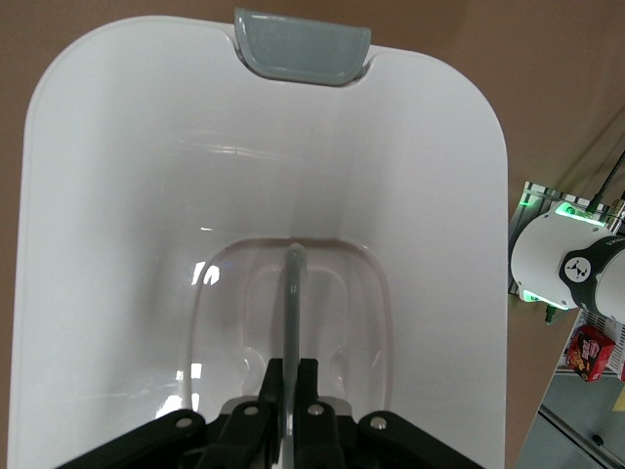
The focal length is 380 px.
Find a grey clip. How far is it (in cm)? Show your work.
Position in the image: (283, 48)
Edge pixels: (238, 41), (363, 60)
Size in the image = sqrt((363 - 238)^2 + (60 - 41)^2) = 126 px
Physical size: about 5.5 cm
Distance from the camera = focal length * physical size / size in the image = 380 * 5.5 / 126 = 16.6 cm
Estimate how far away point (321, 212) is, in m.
0.196
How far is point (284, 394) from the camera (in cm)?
14.1
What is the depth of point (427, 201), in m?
0.190
